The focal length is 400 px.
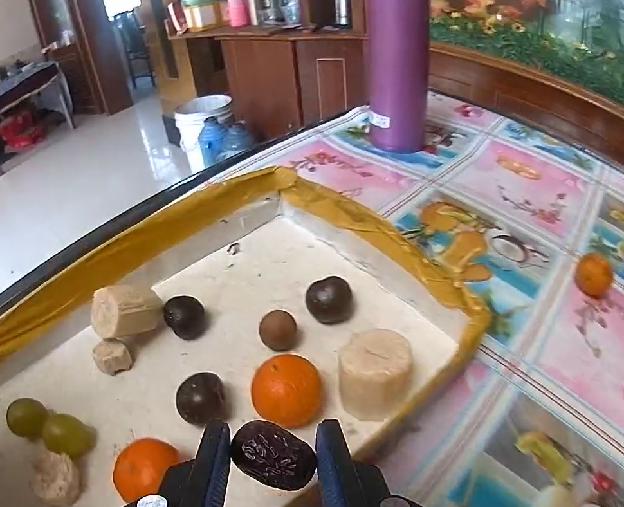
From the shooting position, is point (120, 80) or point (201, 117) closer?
point (201, 117)

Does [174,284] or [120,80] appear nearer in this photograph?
[174,284]

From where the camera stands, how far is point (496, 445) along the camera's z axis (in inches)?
6.59

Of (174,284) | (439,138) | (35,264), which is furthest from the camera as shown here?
(35,264)

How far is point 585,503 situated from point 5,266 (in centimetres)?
222.6

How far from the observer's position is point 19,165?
104.29 inches

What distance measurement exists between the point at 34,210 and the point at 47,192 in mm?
216

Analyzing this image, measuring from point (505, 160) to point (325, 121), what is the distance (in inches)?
8.25

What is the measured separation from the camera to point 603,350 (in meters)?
0.207

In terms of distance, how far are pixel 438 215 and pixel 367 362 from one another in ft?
0.603

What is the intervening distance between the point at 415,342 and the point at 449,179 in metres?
0.210

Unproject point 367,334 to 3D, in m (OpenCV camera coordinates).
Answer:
(0.028, 0.039, 0.190)

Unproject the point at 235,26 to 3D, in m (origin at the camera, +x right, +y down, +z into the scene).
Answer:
(-0.297, -1.020, 1.524)

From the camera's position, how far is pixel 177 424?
0.592 ft

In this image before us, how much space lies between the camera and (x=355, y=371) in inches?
6.74

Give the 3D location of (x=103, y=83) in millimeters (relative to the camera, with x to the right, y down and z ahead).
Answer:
(-1813, -1653, 3028)

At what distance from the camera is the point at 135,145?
2523mm

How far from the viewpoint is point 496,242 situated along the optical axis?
29.2cm

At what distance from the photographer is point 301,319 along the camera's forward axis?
0.764ft

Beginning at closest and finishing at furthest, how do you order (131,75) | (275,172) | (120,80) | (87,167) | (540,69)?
1. (275,172)
2. (540,69)
3. (87,167)
4. (120,80)
5. (131,75)

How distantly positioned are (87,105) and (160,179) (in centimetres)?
208.1

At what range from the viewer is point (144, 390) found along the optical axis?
19.6cm

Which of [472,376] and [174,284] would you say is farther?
[174,284]
